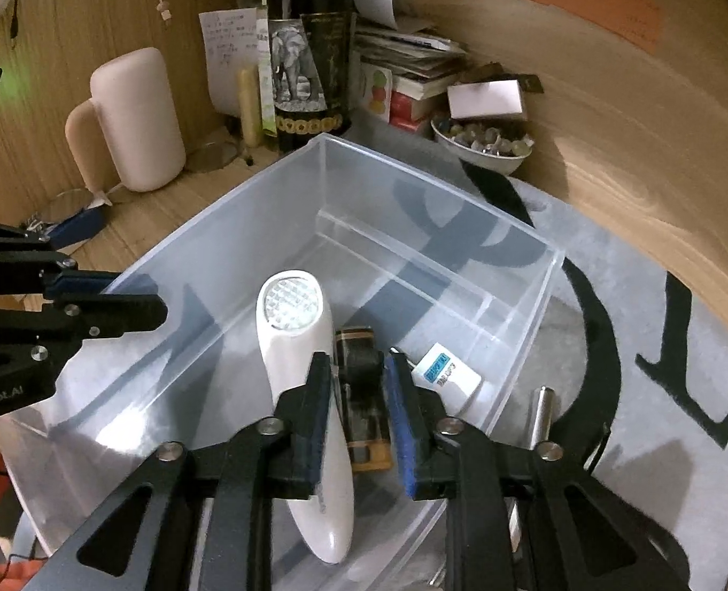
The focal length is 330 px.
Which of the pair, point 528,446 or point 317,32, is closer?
point 528,446

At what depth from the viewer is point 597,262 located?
0.25 m

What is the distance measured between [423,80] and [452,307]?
0.696ft

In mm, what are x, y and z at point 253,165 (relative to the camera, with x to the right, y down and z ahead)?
(-121, -143, 329)

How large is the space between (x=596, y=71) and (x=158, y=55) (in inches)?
17.26

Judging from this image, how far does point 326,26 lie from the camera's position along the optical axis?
19.5 cm

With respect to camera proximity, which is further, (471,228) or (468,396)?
(471,228)

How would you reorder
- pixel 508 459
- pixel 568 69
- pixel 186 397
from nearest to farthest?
pixel 508 459, pixel 186 397, pixel 568 69

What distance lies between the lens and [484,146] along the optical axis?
27.4 cm

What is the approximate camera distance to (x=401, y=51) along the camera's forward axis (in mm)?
228

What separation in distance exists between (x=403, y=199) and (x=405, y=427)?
14.7 centimetres

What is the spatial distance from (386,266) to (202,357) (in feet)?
0.45

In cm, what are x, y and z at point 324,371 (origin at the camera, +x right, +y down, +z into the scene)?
(-1.4, 2.7, 11.3)

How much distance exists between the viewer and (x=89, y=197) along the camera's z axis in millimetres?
249

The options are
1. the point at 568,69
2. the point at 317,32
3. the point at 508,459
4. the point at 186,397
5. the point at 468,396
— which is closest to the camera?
the point at 508,459

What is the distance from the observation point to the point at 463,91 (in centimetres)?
26.4

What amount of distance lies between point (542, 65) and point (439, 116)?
13.8cm

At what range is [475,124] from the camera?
0.28m

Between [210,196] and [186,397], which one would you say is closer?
[186,397]

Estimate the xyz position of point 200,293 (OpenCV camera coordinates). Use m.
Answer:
(-0.095, -0.001, 0.175)

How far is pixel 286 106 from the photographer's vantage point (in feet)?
0.82

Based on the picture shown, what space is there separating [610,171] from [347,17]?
31.4 centimetres

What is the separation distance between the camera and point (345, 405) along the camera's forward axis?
0.508 ft
